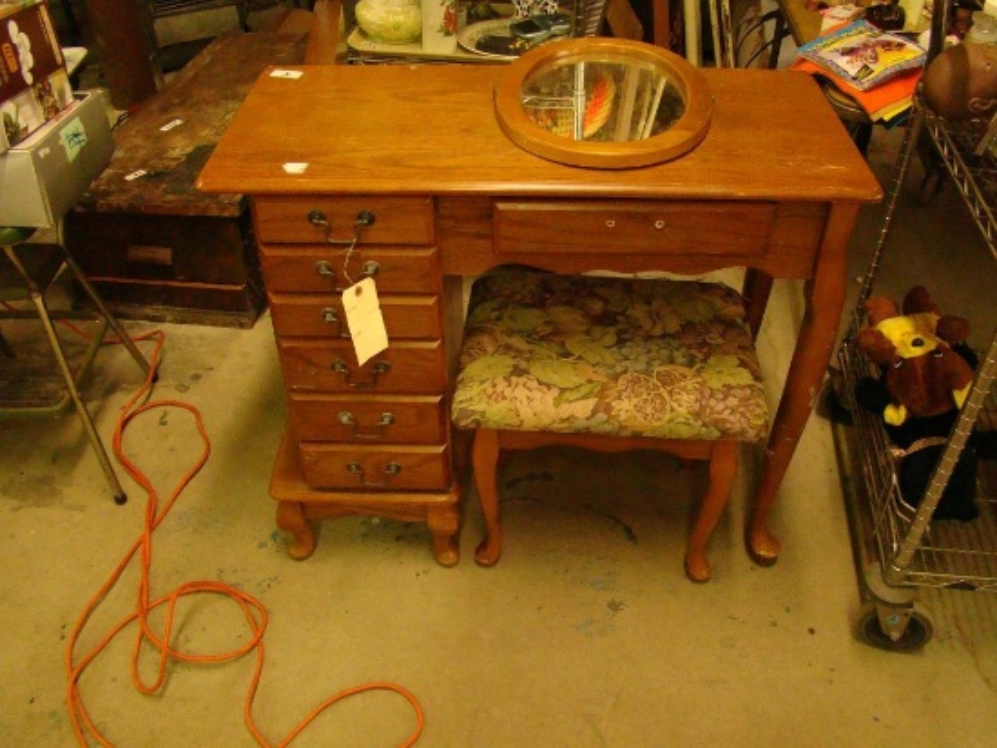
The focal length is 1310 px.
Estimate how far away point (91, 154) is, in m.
2.478
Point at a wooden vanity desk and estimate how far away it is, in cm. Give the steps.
Location: (499, 218)
Edges: (271, 294), (880, 191)
Size in the image = √((880 − 271)² + (294 − 191)²) = 618 px
Physical size ≈ 98.1 cm
Depth = focal length × physical size ÷ size in the image = 1310 × 98.1 ÷ 618 = 207.9 cm
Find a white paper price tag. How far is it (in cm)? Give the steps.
Location: (365, 319)
Edges: (359, 283), (370, 357)
Size in the image = √((370 − 359)² + (357 − 283)²) = 75 px
Physical size ≈ 12.0 cm
Depth = focal length × physical size ÷ size in the image = 1310 × 12.0 ÷ 75 = 209.6 cm
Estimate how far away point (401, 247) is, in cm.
205.6
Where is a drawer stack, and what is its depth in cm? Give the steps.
Location: (323, 366)
Edges: (334, 196), (388, 504)
Size in the image = √((388 − 334)² + (504 − 196)²) = 313 px
Physical size ≈ 52.3 cm
Depth = focal length × physical size ÷ size in the image = 1310 × 52.3 ÷ 313 = 218.9 cm
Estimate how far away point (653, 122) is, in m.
2.104
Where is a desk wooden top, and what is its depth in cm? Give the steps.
Location: (481, 158)
Edges: (225, 136), (861, 158)
Size in the image = √((861 − 225)² + (158 − 136)²) = 636 px
Physical size ≈ 100.6 cm
Depth = focal length × physical size ÷ size in the image = 1310 × 100.6 ÷ 636 = 207.2 cm
